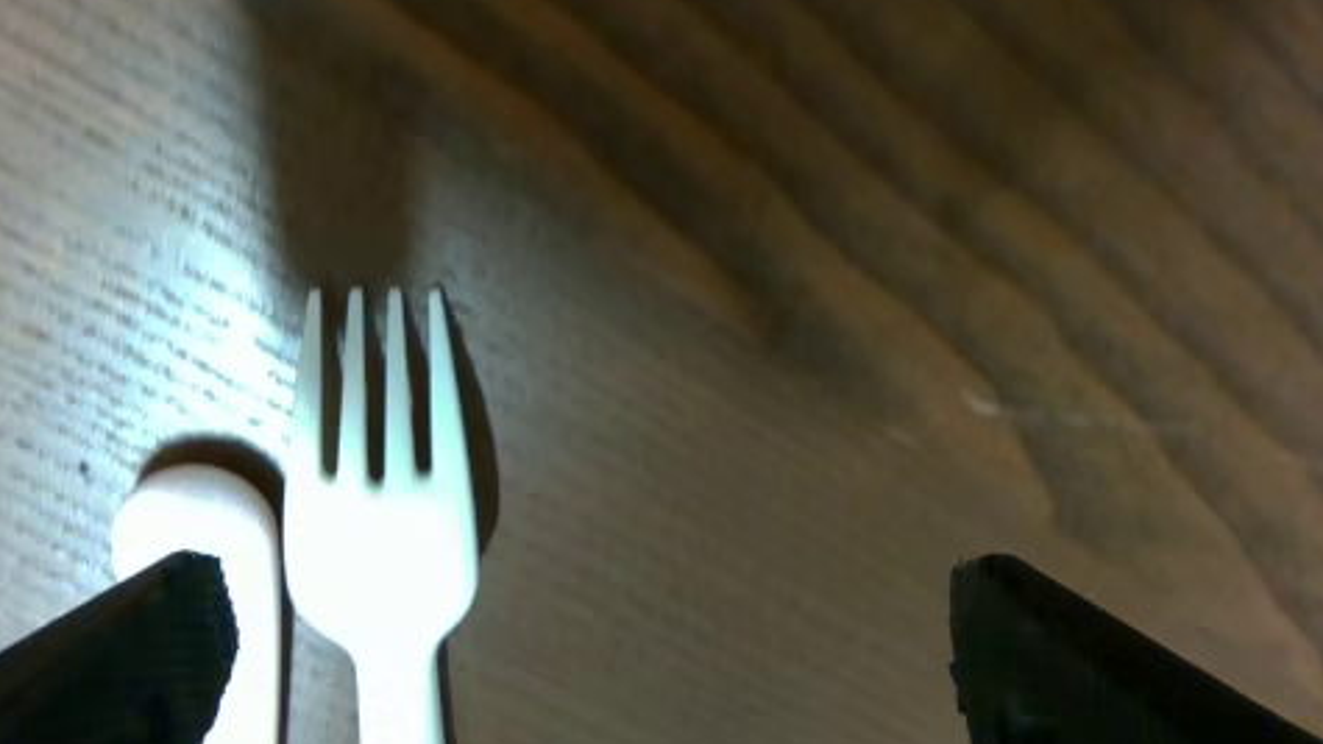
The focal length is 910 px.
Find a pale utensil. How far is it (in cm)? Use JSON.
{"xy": [382, 536], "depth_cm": 13.4}
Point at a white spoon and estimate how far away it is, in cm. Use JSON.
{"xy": [196, 508], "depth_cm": 13.0}
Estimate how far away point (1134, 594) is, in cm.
15.2
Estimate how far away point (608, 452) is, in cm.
13.4
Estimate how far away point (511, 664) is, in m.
0.15
